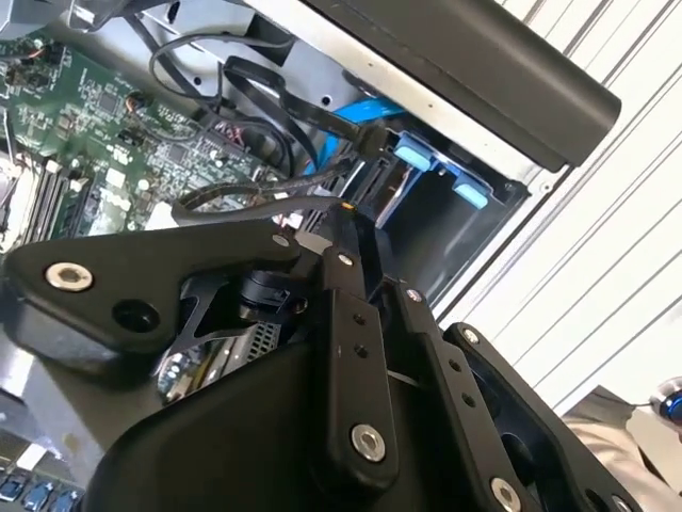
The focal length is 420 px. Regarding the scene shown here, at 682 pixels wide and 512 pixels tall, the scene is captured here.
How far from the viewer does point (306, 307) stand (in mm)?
109

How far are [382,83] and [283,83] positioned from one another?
0.142 feet

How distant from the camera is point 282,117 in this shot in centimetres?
22.5

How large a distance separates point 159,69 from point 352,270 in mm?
276

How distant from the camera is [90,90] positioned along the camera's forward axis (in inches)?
12.17

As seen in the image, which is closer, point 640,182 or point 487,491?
point 487,491

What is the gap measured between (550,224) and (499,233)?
0.198 meters

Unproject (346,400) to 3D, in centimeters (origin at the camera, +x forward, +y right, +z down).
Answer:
(7.0, 0.1, 2.4)

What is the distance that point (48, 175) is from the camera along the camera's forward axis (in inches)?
12.89

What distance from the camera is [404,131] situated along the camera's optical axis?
0.605 feet

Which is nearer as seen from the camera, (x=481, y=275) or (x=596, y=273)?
(x=481, y=275)

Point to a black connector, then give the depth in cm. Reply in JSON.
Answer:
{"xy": [369, 144], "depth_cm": 15.6}

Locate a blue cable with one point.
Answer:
[357, 106]

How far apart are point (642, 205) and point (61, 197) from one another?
46.7 centimetres

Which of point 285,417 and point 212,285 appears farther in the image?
point 212,285

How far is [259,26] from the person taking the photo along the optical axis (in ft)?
0.705

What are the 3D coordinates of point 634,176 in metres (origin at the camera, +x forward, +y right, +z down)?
(0.335, 0.237, -0.062)

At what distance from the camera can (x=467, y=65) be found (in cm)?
15.7

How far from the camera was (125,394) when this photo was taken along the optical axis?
0.068m
